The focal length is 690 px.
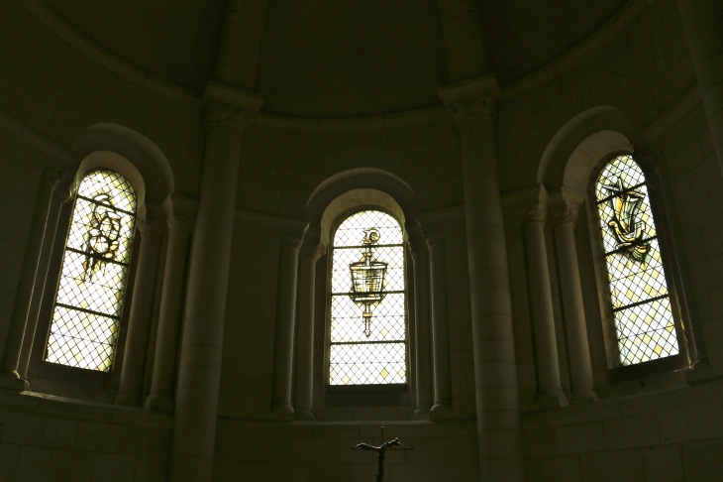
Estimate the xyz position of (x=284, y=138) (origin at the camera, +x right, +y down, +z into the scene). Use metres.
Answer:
(-1.37, -1.83, 12.38)

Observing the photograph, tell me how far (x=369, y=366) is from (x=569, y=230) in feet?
12.8

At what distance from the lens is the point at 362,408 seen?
10945 millimetres

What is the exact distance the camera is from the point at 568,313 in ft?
33.0

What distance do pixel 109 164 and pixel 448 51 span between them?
6.07 metres

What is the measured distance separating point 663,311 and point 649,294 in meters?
0.34

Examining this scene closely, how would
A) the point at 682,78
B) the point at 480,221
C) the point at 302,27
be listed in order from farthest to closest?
1. the point at 302,27
2. the point at 480,221
3. the point at 682,78

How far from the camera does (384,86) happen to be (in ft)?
41.6

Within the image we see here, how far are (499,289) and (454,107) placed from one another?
3325mm

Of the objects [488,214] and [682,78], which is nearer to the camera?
[682,78]

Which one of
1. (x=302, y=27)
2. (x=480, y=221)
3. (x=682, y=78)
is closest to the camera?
(x=682, y=78)

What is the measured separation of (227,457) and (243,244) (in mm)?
3343

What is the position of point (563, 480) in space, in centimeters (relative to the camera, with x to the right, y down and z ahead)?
(260, 309, 893)

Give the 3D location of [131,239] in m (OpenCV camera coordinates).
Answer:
(-3.78, -0.02, 11.34)

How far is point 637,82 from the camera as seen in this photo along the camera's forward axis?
9633 mm

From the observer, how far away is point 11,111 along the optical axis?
30.9 ft

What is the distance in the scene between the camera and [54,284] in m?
10.1

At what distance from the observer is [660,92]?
920cm

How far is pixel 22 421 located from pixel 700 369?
8079mm

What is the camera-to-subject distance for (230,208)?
1103 cm

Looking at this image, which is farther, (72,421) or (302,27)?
(302,27)

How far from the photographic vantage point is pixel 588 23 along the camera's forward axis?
10688 millimetres

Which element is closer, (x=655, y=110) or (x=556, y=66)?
(x=655, y=110)
